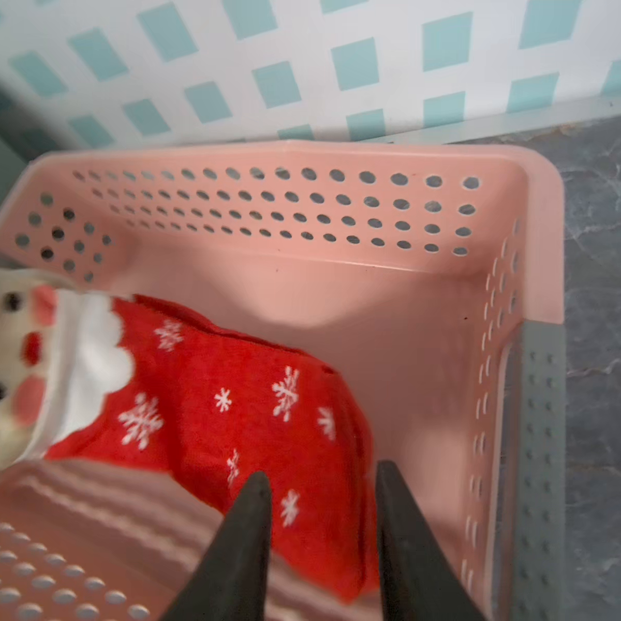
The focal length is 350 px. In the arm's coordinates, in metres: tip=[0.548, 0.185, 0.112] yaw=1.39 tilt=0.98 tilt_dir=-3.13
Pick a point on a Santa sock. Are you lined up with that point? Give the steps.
Santa sock: at (164, 393)
Where the gripper would land, going straight down: (371, 500)
Gap right in the image ≈ -0.110 m
Gap up in the image ≈ 0.049 m
Image right, in the arm's axes = (cos(yaw), sin(yaw)) = (cos(1.39), sin(1.39)) = (0.180, 0.984)
Image up, in the arm's axes = (-sin(yaw), cos(yaw)) = (-0.984, 0.180)
Move = gap right * image right + gap up * image up = -0.110 * (0.180, 0.984) + 0.049 * (-0.984, 0.180) = (-0.068, -0.099) m
New position = tip + move = (0.548, 0.185) + (-0.068, -0.099) = (0.480, 0.086) m
Length of the move = sqrt((-0.068)^2 + (-0.099)^2) = 0.120 m
Lined up (within 0.02 m)? 0.120 >= 0.02, so no
